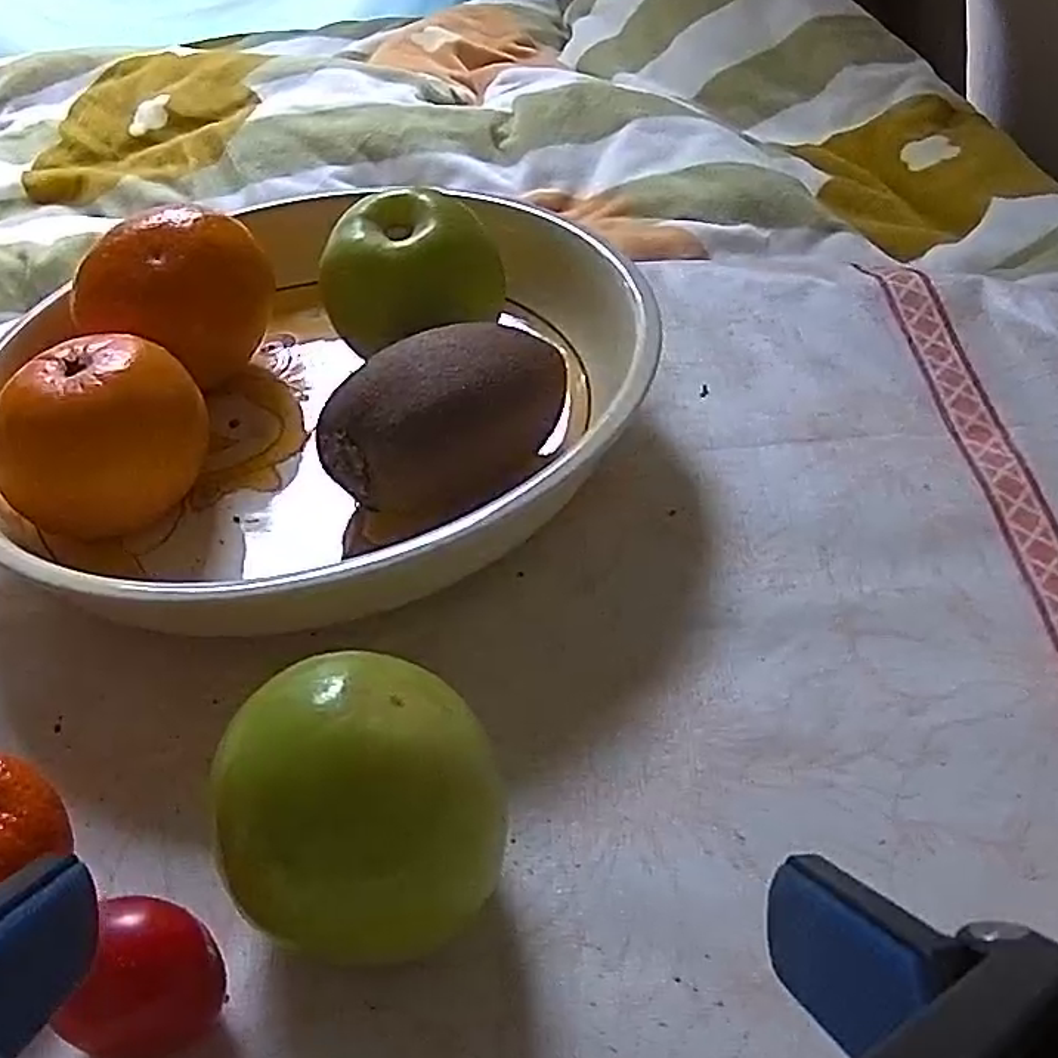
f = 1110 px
### In a top-bottom mirrored copy of this photo, which side shows the plate at pixel (231, 587), left or right?
left

### Where should a highlight box go to cover the green apple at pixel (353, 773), left or right?
left

### In a top-to-bottom list of what's in the photo, would the brown kiwi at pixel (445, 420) be placed ahead of the green apple?
yes

### If the photo were a map with north at the top, would the green apple be north of the brown kiwi?
no

